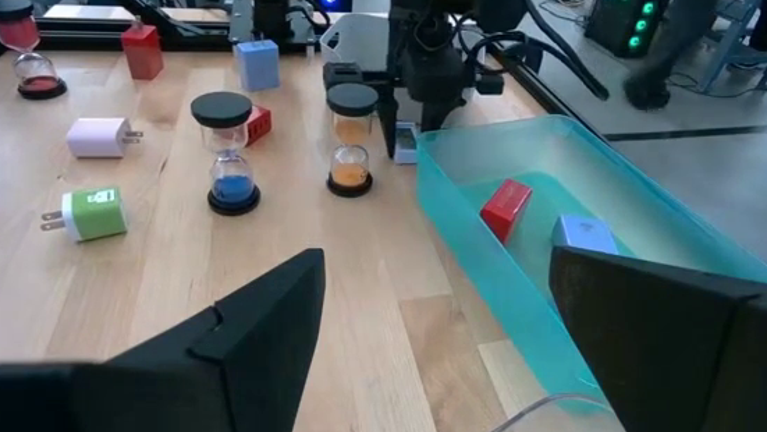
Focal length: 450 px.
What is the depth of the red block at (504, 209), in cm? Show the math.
Actual span ~ 2.7 cm
Edge pixels: (488, 201), (518, 216)
Span in pixels = sqrt((518 - 488)**2 + (216 - 201)**2) = 34 px
Distance = focal length * actual span / span in pixels = 450 * 2.7 / 34 = 35.7 cm
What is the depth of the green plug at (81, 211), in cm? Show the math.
Actual span ~ 3.8 cm
Edge pixels: (77, 190), (87, 238)
Span in pixels = sqrt((87 - 77)**2 + (238 - 190)**2) = 49 px
Distance = focal length * actual span / span in pixels = 450 * 3.8 / 49 = 34.9 cm
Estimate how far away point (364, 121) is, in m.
0.400
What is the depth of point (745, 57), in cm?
290.0
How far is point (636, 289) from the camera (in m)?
0.075
